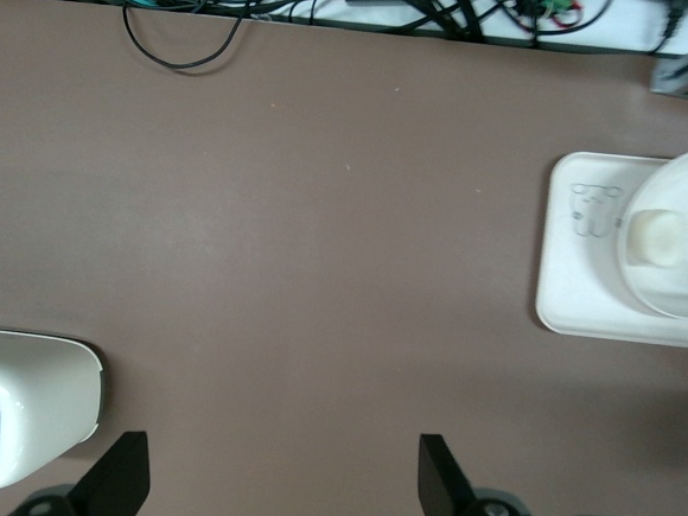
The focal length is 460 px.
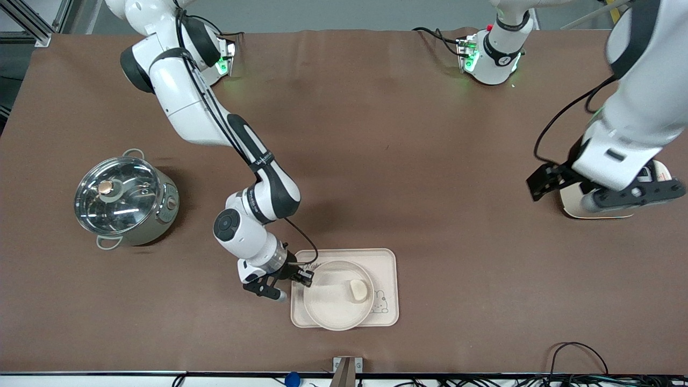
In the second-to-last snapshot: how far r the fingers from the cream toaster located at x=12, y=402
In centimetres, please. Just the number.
39.3
